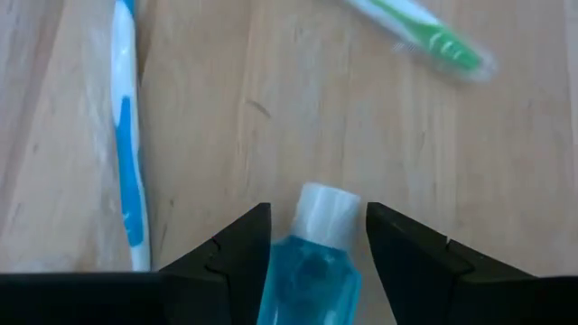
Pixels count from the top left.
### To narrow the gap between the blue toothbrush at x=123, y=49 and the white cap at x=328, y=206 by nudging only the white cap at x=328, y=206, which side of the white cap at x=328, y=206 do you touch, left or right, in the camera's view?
right

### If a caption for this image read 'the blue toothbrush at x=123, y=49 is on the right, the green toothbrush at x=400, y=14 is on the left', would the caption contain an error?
yes

